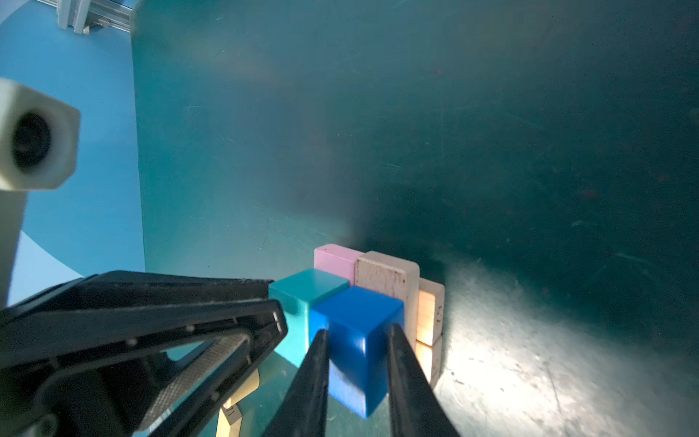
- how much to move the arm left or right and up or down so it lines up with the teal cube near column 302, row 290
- Left 0.8 inches and up 0.1 inches.
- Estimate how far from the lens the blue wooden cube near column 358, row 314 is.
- 3.8 inches.
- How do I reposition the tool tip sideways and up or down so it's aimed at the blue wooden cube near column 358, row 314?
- Right 0.1 inches and up 0.3 inches.
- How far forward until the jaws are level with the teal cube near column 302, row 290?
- 0.9 inches.
